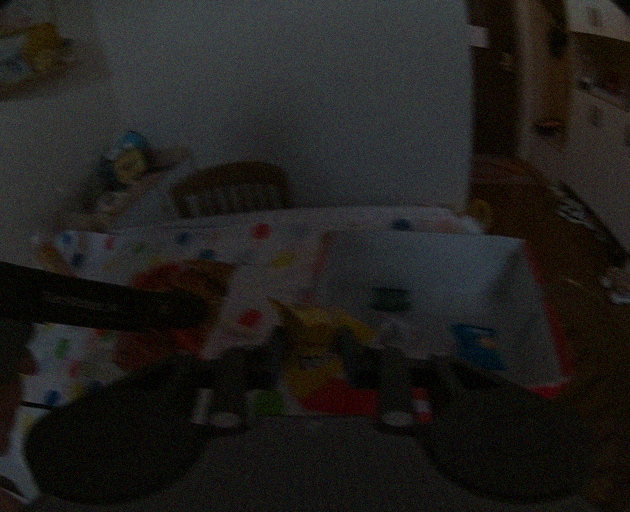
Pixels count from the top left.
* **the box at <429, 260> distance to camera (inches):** 15.2
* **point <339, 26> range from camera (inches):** 33.1
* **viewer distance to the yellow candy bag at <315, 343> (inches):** 5.0
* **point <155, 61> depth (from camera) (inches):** 38.0
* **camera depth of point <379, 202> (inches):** 52.2
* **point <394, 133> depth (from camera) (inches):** 43.4
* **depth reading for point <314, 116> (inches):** 43.6
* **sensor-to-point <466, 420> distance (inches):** 2.0
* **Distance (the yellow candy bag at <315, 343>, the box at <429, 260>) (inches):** 12.1
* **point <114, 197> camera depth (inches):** 34.5
